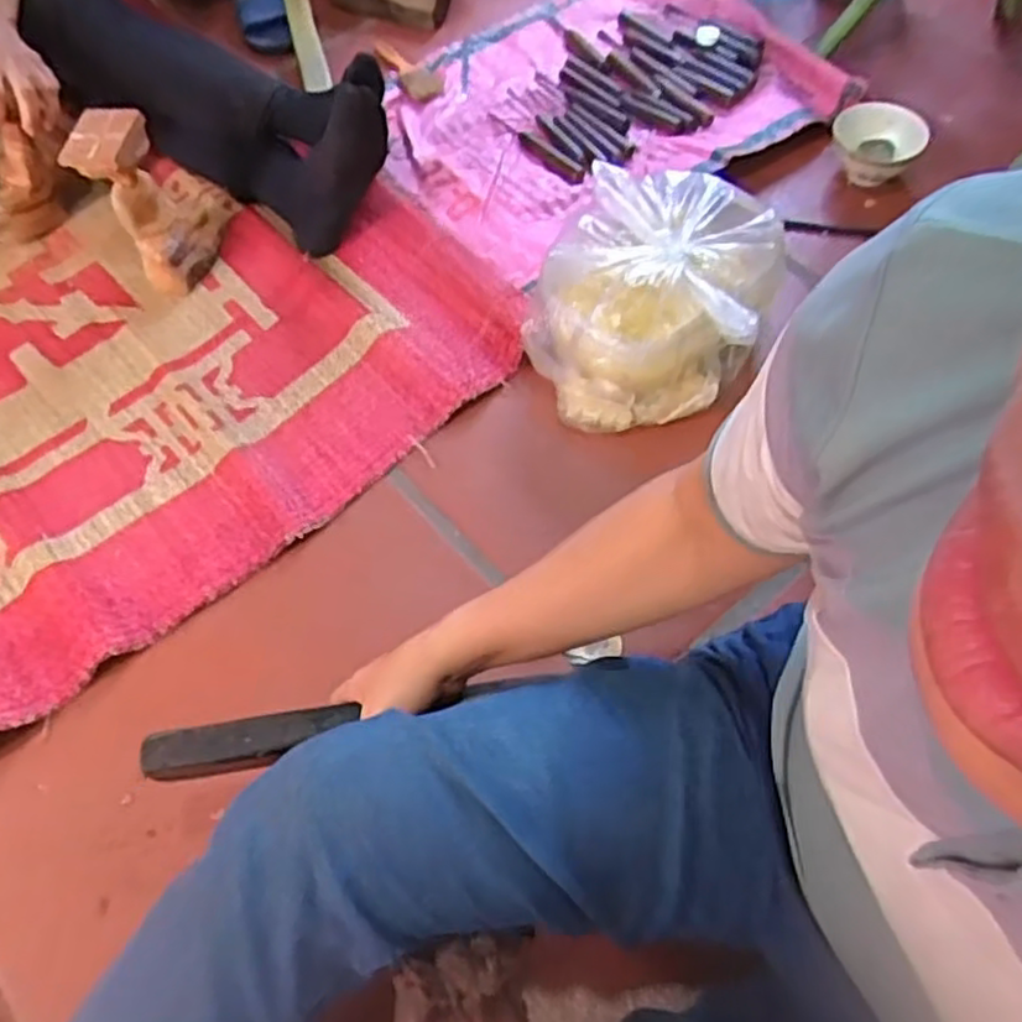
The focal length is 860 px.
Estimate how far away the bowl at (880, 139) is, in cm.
102.1
